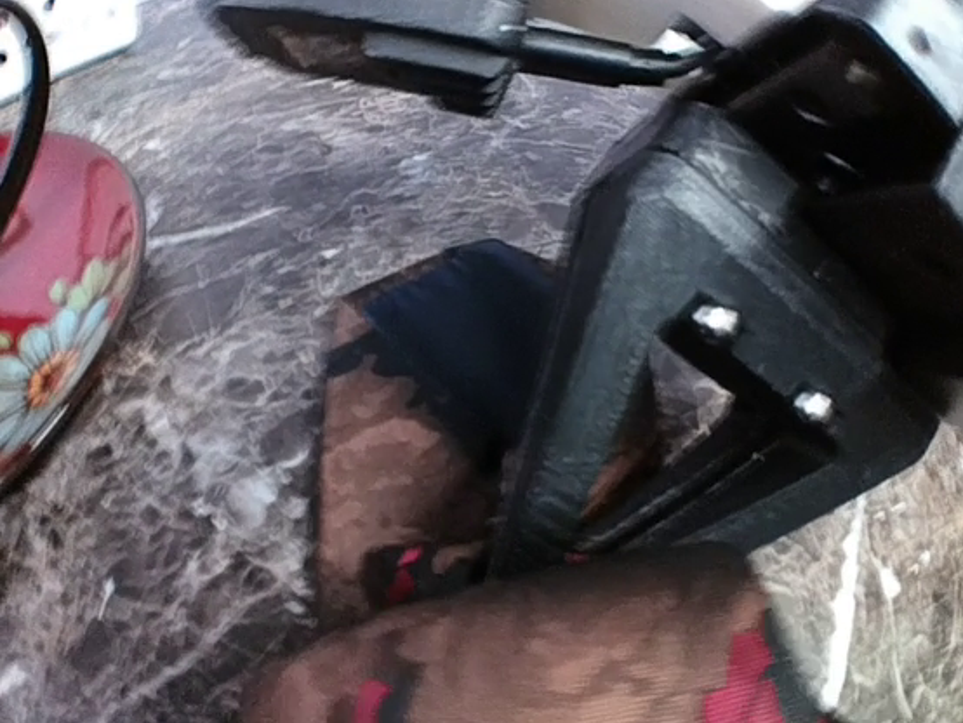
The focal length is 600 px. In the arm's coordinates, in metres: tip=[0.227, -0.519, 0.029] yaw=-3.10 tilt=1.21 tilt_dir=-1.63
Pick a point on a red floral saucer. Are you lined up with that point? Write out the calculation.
Red floral saucer: at (72, 245)
Spot straight below the gripper: (535, 661)
Error right in the picture ≈ -0.137 m
Error up in the picture ≈ 0.082 m
Picture right, in the arm's axes = (cos(yaw), sin(yaw)) = (cos(-3.10), sin(-3.10)) = (-0.999, -0.042)
Picture up, in the arm's axes = (-sin(yaw), cos(yaw)) = (0.042, -0.999)
Move = error right × picture right + error up × picture up = -0.137 × (-0.999, -0.042) + 0.082 × (0.042, -0.999) = (0.140, -0.076) m
New position = tip + move = (0.227, -0.519) + (0.140, -0.076) = (0.367, -0.595) m
Length of the move = √(0.140² + (-0.076)²) = 0.159 m
Lined up (within 0.02 m)? 0.159 ≥ 0.02, so no
